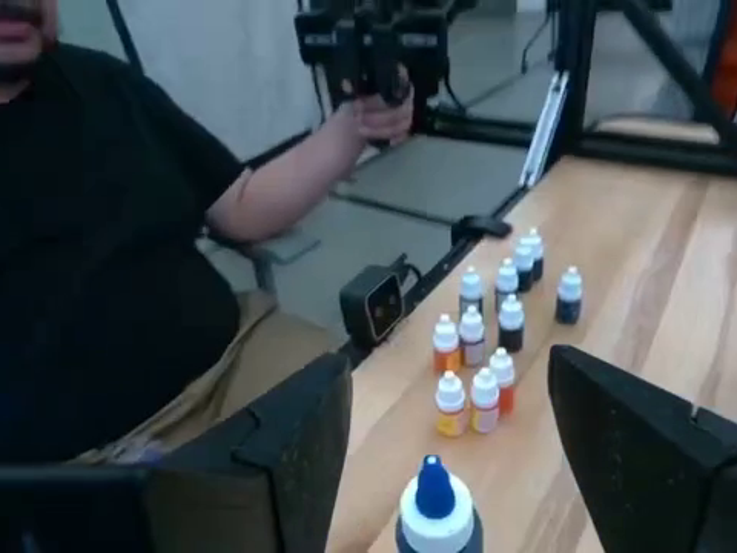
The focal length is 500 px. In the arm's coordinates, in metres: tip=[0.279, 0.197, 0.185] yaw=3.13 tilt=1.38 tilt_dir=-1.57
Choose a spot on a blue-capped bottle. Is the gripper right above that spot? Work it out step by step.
Blue-capped bottle: at (433, 504)
Going straight down, the gripper lands: below the picture
Error right in the picture ≈ -0.009 m
Error up in the picture ≈ 0.028 m
Picture right, in the arm's axes = (cos(yaw), sin(yaw)) = (cos(3.13), sin(3.13)) = (-1.000, 0.012)
Picture up, in the arm's axes = (-sin(yaw), cos(yaw)) = (-0.012, -1.000)
Move = error right × picture right + error up × picture up = -0.009 × (-1.000, 0.012) + 0.028 × (-0.012, -1.000) = (0.009, -0.028) m
Goal = tip + move = (0.279, 0.197) + (0.009, -0.028) = (0.288, 0.169) m
Distance to move = √(0.009² + (-0.028)²) = 0.029 m
Lined up (within 0.02 m)? 0.029 ≥ 0.02, so no
